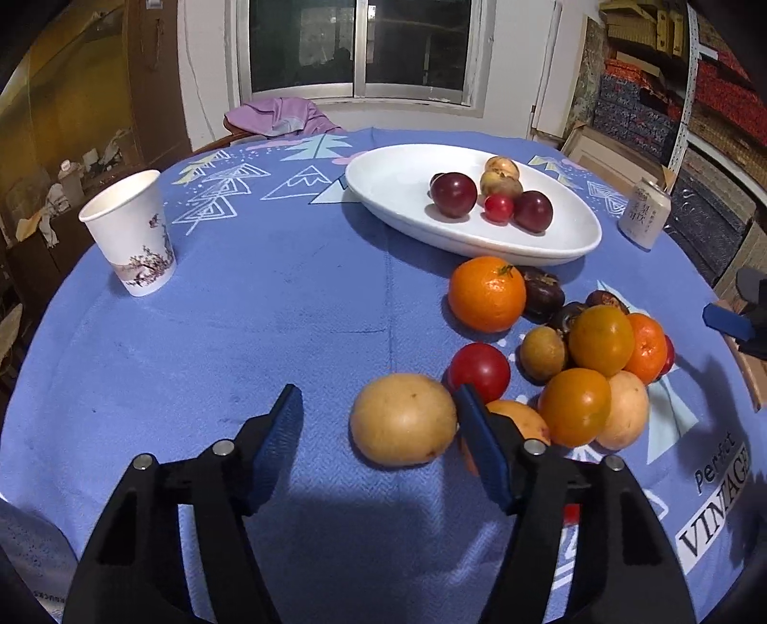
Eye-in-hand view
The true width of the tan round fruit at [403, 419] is 4.3 cm.
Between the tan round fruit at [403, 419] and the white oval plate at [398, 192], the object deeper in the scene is the white oval plate.
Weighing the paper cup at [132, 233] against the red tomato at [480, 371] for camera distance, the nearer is the red tomato.
